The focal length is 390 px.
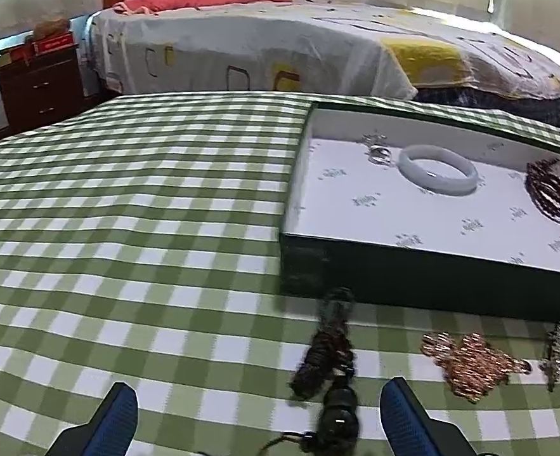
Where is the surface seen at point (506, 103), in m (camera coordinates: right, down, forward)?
(0.572, -0.337, 0.837)

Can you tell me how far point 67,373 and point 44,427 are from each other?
29mm

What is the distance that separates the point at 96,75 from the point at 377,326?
2.38 meters

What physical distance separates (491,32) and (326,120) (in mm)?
1768

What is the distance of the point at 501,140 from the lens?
32.4 cm

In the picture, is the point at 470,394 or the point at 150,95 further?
the point at 150,95

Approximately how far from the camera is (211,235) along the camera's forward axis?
230 millimetres

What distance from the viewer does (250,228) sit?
0.778 ft

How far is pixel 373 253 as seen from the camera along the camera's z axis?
168 millimetres

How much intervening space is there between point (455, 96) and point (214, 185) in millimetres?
605

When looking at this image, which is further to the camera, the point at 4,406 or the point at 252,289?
the point at 252,289

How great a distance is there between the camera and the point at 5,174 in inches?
12.72

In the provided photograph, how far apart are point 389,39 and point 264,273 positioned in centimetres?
54.8

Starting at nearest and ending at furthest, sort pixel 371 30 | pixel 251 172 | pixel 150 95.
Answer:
pixel 251 172, pixel 150 95, pixel 371 30

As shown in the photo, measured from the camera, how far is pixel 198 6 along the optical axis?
175.9 centimetres

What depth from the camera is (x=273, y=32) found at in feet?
2.41

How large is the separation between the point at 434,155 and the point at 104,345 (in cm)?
29.8

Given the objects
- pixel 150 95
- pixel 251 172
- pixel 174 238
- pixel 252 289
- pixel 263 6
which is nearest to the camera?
pixel 252 289

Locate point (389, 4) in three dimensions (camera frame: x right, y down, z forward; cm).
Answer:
(62.9, -130.6, 191.6)

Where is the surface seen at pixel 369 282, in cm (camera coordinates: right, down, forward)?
(4.2, 2.5, 17.9)

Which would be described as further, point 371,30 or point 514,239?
point 371,30

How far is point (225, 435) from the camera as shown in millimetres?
129

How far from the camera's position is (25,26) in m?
1.63
